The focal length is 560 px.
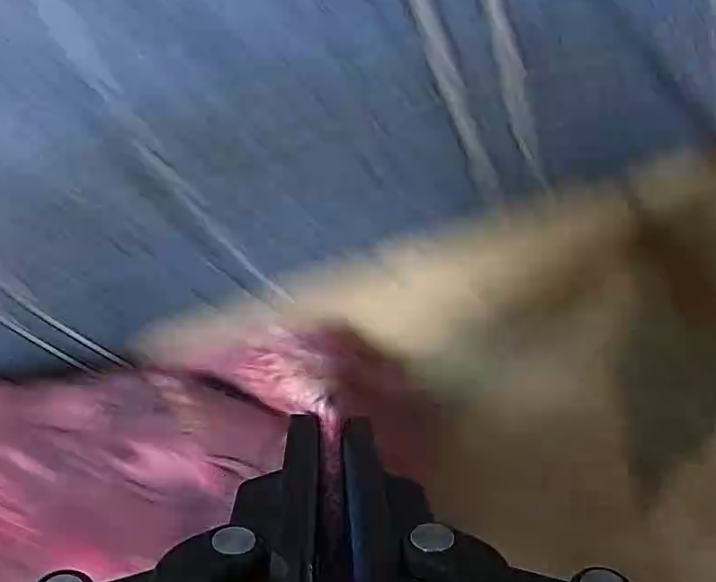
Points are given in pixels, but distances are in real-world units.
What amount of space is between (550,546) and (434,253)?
0.292 ft

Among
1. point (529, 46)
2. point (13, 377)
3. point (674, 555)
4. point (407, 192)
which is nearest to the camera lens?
point (674, 555)

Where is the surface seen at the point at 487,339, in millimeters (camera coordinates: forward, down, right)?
(157, 14, 37)

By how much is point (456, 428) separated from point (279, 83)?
0.100 meters

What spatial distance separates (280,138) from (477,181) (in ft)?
0.180

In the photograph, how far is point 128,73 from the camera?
11.8cm

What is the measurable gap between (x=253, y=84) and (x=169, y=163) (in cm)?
3.1

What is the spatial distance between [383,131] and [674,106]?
0.089 m

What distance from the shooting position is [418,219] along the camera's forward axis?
0.156 metres

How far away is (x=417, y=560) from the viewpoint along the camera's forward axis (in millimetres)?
75

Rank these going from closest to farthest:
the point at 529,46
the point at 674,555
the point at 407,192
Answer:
1. the point at 674,555
2. the point at 529,46
3. the point at 407,192

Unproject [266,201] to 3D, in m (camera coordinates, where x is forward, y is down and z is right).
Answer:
(0.147, -0.024, -0.024)

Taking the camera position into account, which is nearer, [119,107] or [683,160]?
[119,107]

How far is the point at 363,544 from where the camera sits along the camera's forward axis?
0.273 ft

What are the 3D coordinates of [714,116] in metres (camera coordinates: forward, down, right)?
(0.144, -0.055, 0.115)

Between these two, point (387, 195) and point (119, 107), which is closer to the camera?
point (119, 107)

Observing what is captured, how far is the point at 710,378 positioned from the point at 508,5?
105mm

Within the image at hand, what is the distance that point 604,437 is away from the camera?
0.418ft

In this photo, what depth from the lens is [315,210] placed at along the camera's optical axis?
0.493 ft

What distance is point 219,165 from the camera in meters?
0.138

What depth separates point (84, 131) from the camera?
0.127 m

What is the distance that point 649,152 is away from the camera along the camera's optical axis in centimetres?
15.0

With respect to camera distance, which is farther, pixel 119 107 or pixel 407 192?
pixel 407 192
